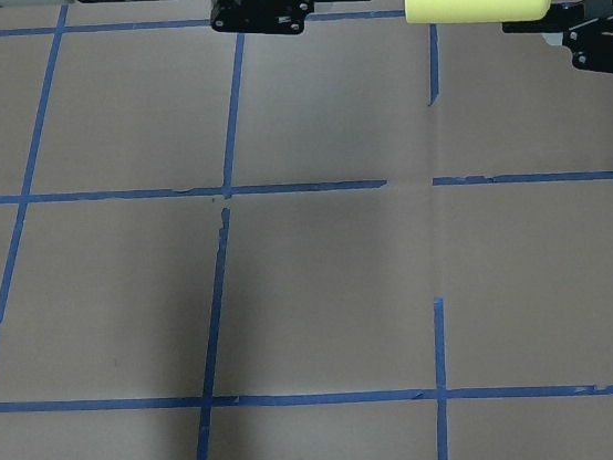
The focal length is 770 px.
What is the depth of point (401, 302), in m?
0.83
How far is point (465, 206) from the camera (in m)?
0.87
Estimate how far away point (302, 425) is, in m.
0.78
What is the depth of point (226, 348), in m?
0.82
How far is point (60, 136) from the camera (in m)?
0.94
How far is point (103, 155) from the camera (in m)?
0.93
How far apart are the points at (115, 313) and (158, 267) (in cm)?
6.6
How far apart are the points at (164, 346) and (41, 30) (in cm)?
46.9
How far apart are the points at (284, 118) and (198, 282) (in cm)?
22.2
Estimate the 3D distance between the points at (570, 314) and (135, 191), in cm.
51.4
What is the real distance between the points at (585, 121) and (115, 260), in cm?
56.1
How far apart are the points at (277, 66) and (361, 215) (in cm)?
22.9
